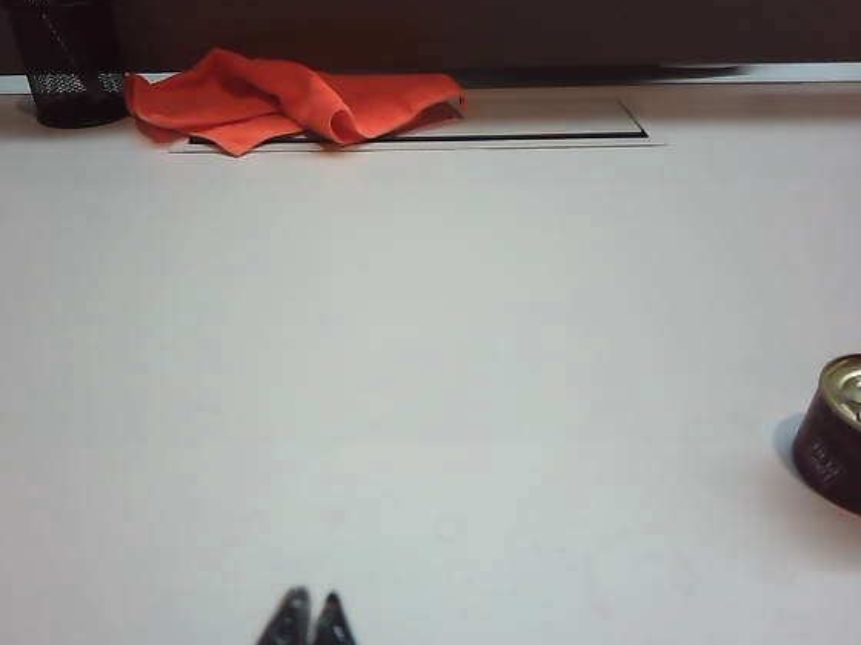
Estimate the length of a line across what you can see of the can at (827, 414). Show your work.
True size ≈ 5.0 cm
Opposite edges: (827, 364), (827, 498)
Size in the image = 498 − 364 = 134 px
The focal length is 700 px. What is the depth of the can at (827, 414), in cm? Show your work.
Depth = focal length × true size ÷ size in the image = 700 × 5.0 ÷ 134 = 26.1 cm
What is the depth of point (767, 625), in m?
0.224
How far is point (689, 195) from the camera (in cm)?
47.7
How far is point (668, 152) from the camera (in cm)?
53.5
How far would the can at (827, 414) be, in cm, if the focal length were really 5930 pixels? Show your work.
Depth = focal length × true size ÷ size in the image = 5930 × 5.0 ÷ 134 = 221.3 cm
